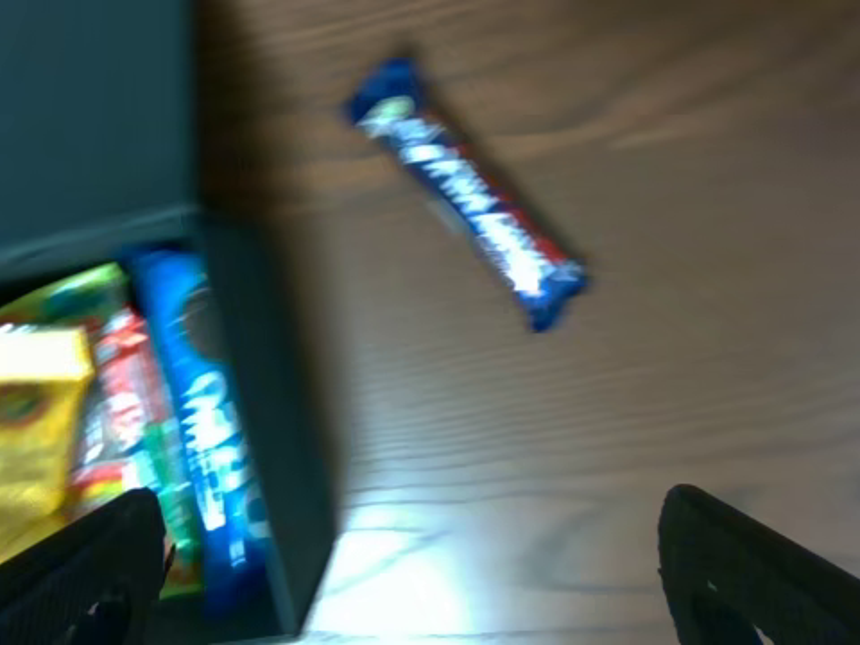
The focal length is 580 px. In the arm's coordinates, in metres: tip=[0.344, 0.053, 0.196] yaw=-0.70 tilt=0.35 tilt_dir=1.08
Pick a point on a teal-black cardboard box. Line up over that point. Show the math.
Teal-black cardboard box: at (17, 153)
Going straight down, the gripper lands at: (436, 354)
Error right in the image ≈ -0.174 m
Error up in the image ≈ 0.092 m
Image right, in the arm's axes = (cos(yaw), sin(yaw)) = (cos(-0.70), sin(-0.70)) = (0.765, -0.644)
Image up, in the arm's axes = (-sin(yaw), cos(yaw)) = (0.644, 0.765)
Move = error right × image right + error up × image up = -0.174 × (0.765, -0.644) + 0.092 × (0.644, 0.765) = (-0.074, 0.182) m
New position = tip + move = (0.344, 0.053) + (-0.074, 0.182) = (0.270, 0.235) m
Length of the move = √((-0.074)² + 0.182²) = 0.196 m
Lined up to begin with (within 0.02 m)? 0.196 ≥ 0.02, so no
